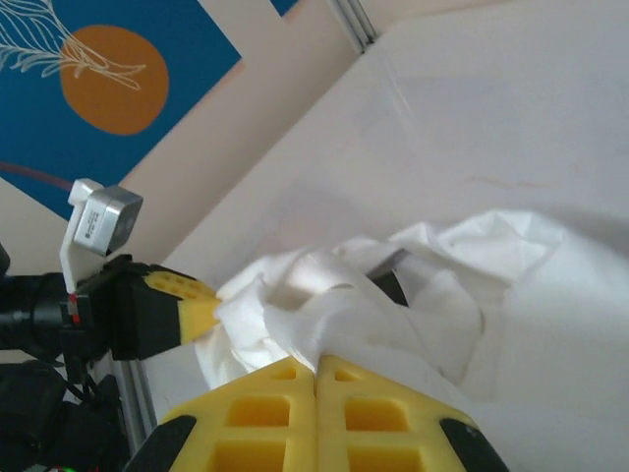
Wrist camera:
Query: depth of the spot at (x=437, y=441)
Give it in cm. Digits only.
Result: 5.8
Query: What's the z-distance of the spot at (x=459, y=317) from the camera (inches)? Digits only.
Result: 10.3
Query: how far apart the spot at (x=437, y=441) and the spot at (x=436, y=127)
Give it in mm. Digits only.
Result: 443
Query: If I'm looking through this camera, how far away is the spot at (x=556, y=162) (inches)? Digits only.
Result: 12.8
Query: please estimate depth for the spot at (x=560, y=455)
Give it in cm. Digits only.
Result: 20.4
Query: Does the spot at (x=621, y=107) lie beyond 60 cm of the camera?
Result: no
